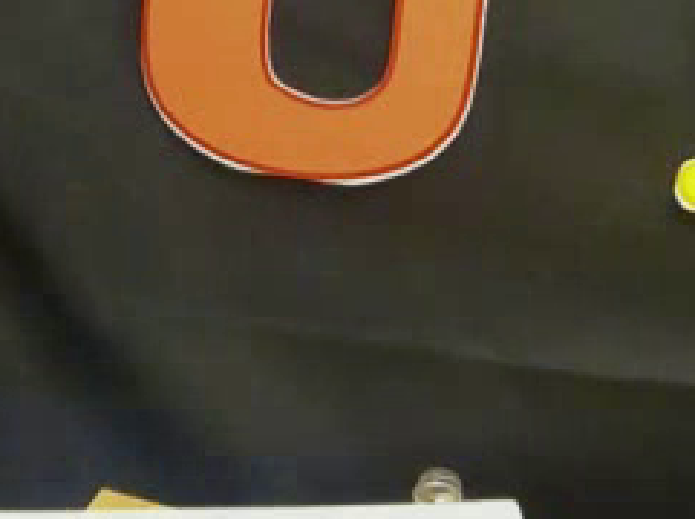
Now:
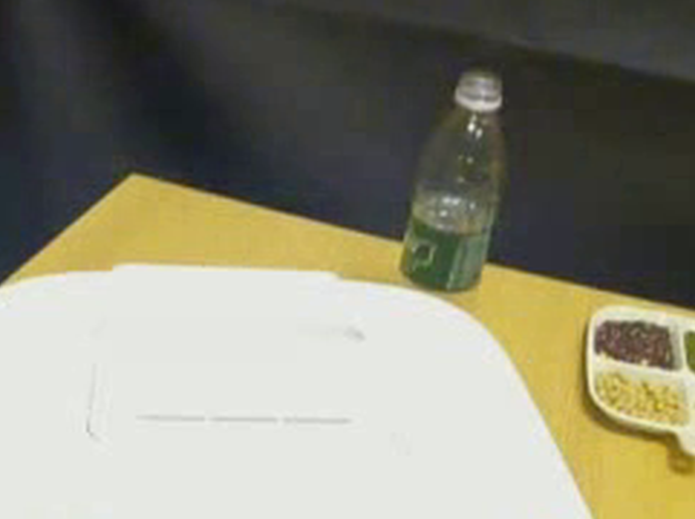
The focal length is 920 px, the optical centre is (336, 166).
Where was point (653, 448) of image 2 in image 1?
out of view
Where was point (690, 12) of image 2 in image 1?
[668, 311]
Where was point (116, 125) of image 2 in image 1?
[79, 429]
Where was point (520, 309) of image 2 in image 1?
out of view
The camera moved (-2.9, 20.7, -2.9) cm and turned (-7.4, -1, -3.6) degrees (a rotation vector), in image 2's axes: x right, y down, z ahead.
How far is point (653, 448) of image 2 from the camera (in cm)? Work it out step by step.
Match in image 1: out of view, so can't triangulate
Depth by eye ≈ 53.0 cm
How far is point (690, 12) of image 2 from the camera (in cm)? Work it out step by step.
Match in image 1: (668, 311)
Lens distortion: too large to triangulate
Depth by eye ≈ 73.7 cm
